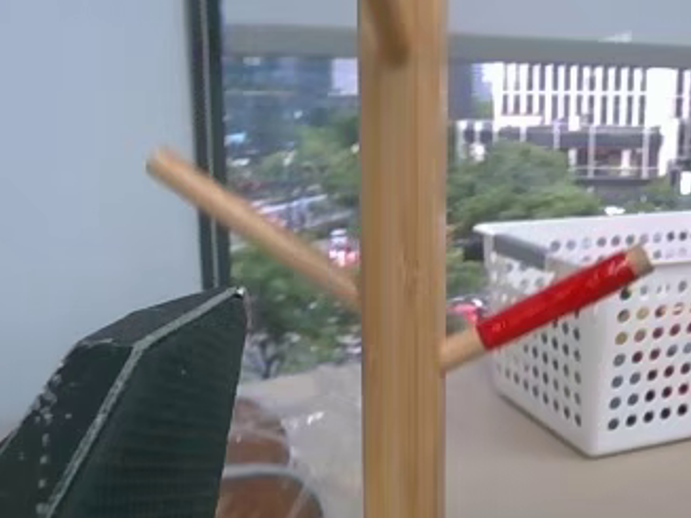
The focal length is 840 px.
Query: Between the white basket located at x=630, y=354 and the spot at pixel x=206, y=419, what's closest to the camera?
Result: the spot at pixel x=206, y=419
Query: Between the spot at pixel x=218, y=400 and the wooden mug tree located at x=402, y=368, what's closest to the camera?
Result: the spot at pixel x=218, y=400
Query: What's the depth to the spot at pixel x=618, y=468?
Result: approximately 52.4 cm
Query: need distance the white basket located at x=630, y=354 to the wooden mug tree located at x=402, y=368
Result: approximately 36.2 cm
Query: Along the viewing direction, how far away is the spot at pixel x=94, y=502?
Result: approximately 6.7 cm
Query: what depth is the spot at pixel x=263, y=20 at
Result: approximately 75.3 cm
